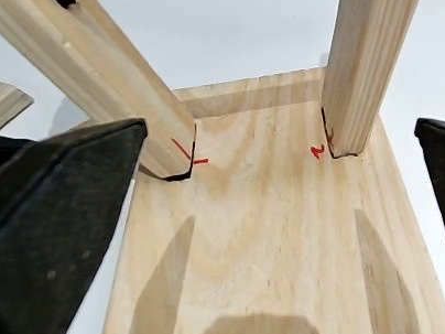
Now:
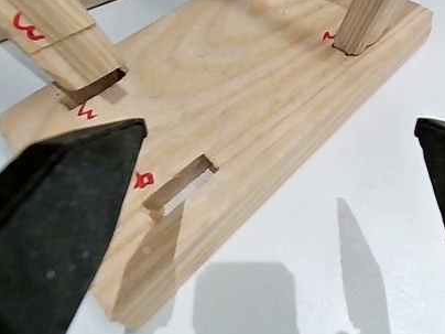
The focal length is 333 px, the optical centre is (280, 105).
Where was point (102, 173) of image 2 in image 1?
on the gripper
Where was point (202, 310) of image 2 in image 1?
out of view
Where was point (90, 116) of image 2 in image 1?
hidden
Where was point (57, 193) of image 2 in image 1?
on the gripper
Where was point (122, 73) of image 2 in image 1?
hidden
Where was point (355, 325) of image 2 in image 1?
out of view
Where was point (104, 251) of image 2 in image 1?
on the gripper
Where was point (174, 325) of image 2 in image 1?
out of view
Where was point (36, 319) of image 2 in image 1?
on the gripper
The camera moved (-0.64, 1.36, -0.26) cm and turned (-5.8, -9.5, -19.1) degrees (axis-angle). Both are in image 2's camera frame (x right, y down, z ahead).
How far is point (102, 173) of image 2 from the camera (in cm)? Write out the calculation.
Match in image 1: it moves with the camera, so can't triangulate
Estimated depth ~ 7.7 cm
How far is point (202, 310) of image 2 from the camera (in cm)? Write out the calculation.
Match in image 1: out of view, so can't triangulate
Estimated depth ~ 14.5 cm
